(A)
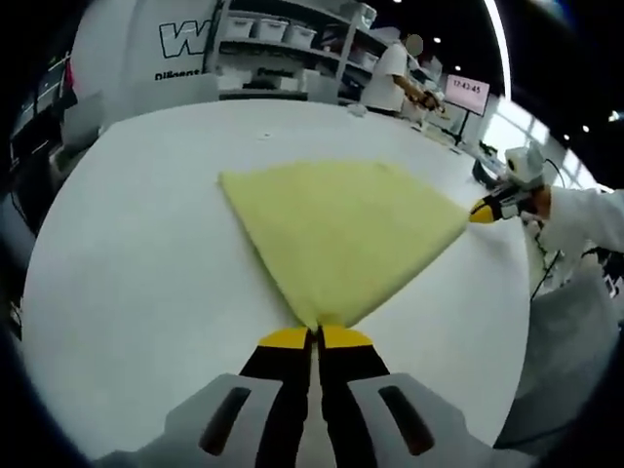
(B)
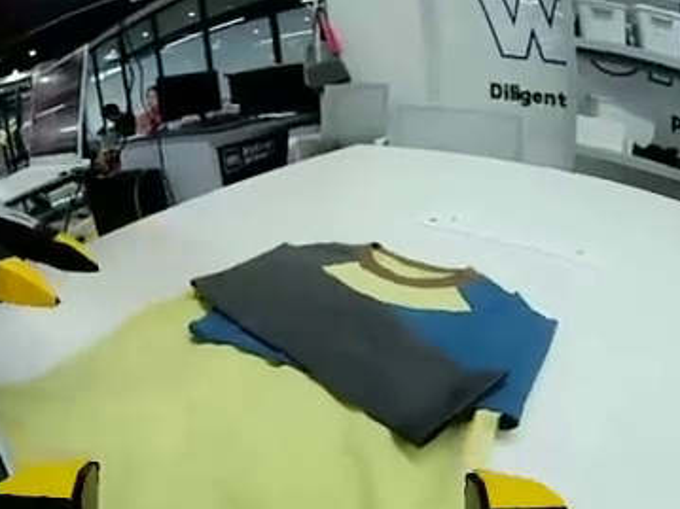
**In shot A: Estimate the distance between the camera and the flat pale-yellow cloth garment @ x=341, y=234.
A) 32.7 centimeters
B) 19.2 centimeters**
B

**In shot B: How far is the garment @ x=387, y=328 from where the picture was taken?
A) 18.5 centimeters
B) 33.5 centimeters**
B

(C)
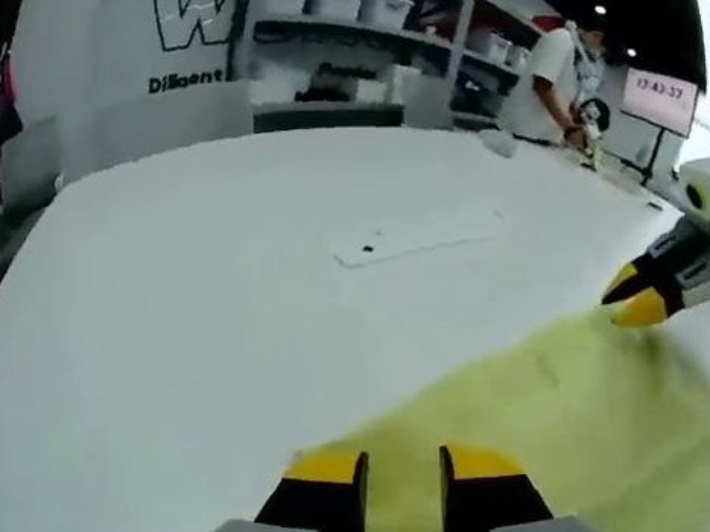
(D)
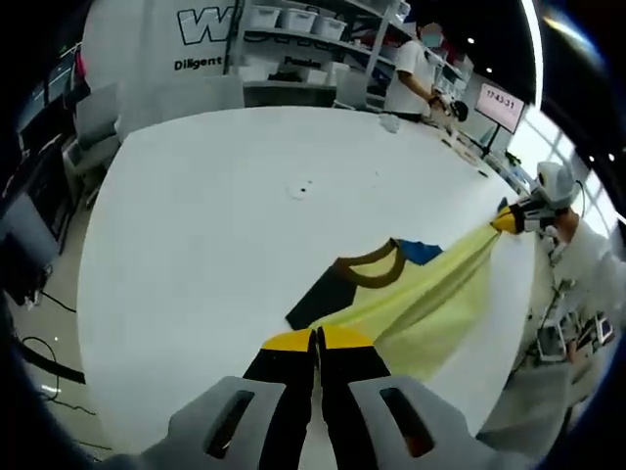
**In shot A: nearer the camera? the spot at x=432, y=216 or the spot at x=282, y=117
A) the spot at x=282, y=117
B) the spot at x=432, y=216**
B

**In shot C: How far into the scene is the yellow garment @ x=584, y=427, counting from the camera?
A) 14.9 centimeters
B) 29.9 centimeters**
A

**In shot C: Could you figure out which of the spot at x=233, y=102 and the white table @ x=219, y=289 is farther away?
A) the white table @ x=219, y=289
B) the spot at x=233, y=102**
B

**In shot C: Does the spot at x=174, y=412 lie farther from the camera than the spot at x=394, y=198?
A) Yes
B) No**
B

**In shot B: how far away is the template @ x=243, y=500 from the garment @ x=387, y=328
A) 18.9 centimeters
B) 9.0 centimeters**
A

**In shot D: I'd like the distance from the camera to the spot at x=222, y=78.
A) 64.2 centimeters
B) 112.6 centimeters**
A

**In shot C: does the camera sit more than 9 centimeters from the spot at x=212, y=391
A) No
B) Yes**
B

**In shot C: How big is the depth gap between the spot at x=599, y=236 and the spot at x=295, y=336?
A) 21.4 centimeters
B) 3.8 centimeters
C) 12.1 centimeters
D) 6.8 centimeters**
A

